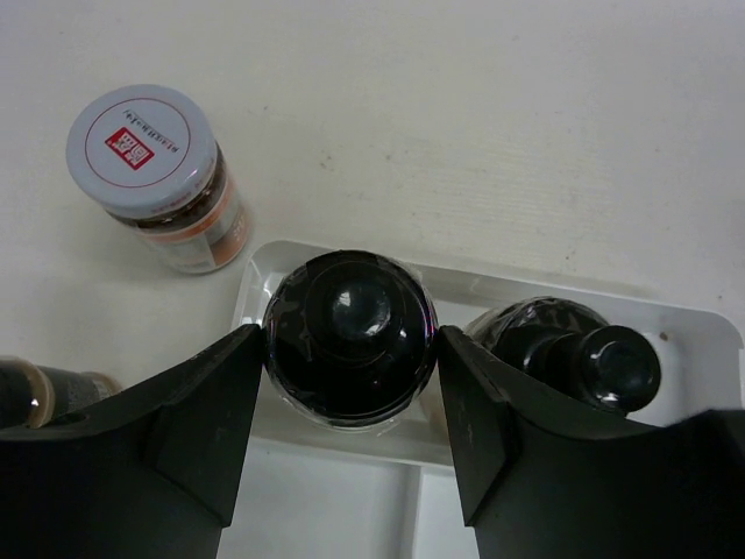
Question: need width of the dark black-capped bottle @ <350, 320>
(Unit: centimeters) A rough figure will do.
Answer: It measures about 5 cm.

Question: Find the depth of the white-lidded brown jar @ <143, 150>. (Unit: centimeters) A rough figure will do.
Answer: Estimated at 19 cm.

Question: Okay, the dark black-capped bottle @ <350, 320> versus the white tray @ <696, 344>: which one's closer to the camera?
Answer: It's the dark black-capped bottle.

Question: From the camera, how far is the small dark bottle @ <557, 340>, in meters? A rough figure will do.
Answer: I'd say 0.15 m.

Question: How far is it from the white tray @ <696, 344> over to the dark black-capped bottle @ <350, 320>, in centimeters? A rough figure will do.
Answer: Roughly 25 cm.

